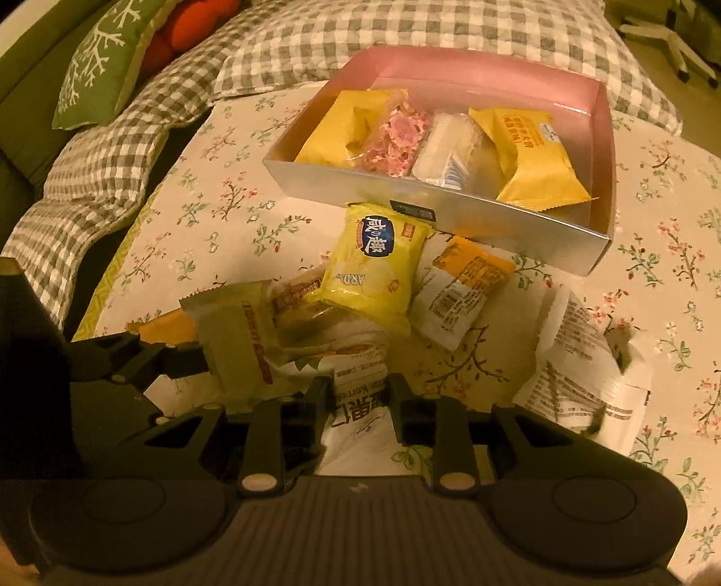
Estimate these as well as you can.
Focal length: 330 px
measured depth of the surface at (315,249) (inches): 9.8
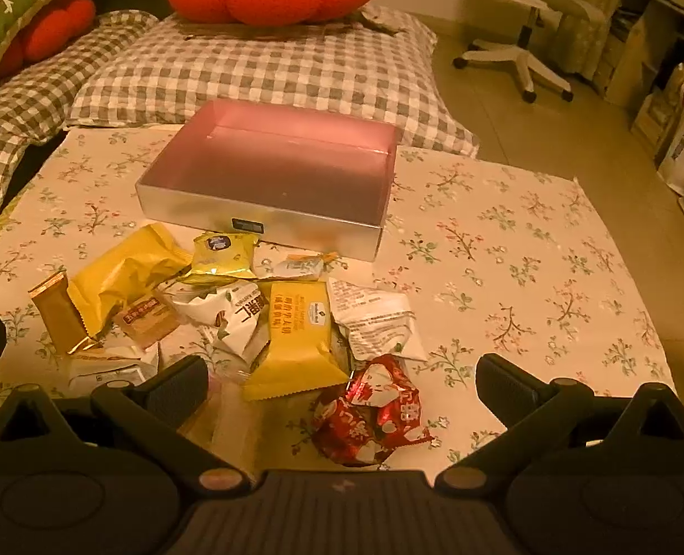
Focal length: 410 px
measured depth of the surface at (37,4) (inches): 17.1
